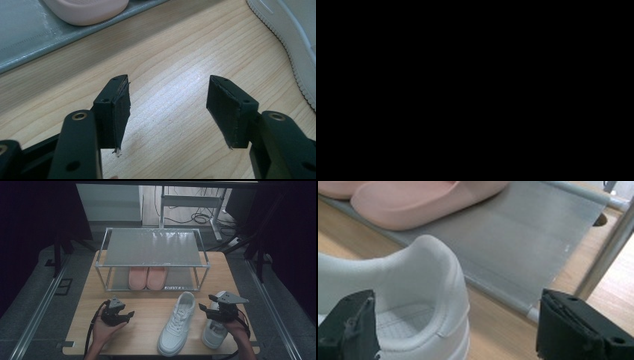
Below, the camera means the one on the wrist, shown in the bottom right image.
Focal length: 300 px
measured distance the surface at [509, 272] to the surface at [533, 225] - 4 inches
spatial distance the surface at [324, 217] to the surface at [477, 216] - 7 inches
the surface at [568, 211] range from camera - 17 inches
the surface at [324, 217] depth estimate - 14 inches
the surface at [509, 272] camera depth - 13 inches
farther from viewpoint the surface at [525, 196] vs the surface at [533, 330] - The surface at [525, 196]
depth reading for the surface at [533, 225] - 15 inches
